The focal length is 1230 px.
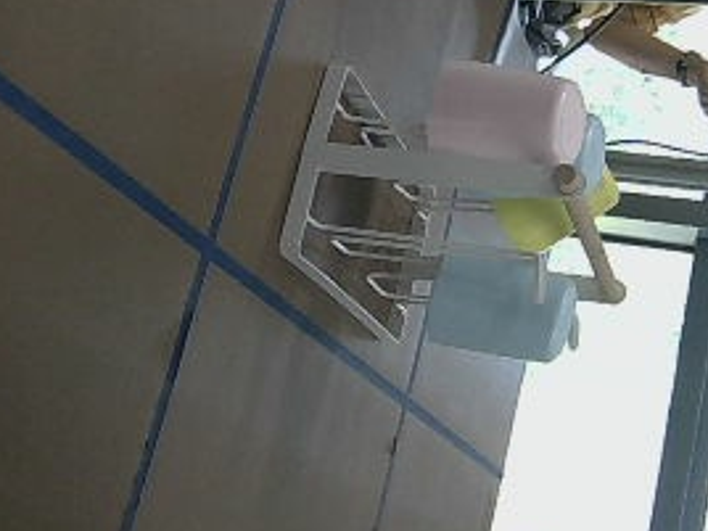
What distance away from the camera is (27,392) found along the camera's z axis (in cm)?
54.6

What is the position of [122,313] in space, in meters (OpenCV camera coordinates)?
(-0.115, 0.024, 0.611)

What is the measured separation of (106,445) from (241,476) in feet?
0.544

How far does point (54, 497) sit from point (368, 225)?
14.98 inches

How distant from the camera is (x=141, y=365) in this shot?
2.082 ft

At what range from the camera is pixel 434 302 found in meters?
0.813

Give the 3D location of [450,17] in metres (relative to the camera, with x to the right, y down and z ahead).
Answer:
(0.080, -0.206, 1.011)

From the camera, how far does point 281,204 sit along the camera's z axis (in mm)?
760

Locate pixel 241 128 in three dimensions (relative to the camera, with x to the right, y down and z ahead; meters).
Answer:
(-0.064, -0.078, 0.698)

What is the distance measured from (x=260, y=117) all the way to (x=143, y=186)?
0.412 ft

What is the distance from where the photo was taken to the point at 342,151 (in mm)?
770

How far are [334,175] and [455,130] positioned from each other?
96 mm

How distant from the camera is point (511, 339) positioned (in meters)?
0.789

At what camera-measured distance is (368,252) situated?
2.915 ft

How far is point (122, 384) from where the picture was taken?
62.1 cm

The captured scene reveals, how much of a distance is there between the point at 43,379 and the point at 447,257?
0.321m

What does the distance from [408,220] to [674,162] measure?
0.557 m

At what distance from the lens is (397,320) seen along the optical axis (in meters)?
0.985
